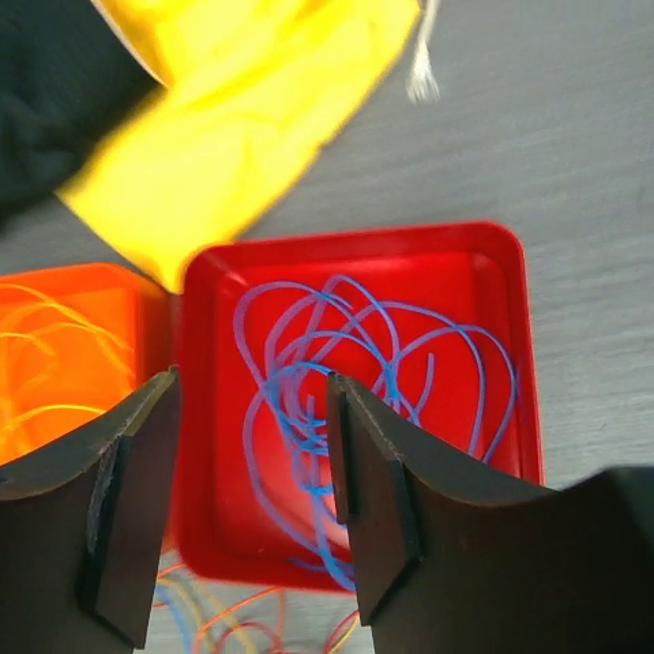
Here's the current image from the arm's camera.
the red tray at pixel (x=459, y=271) from gripper fingertips: 8.4 inches
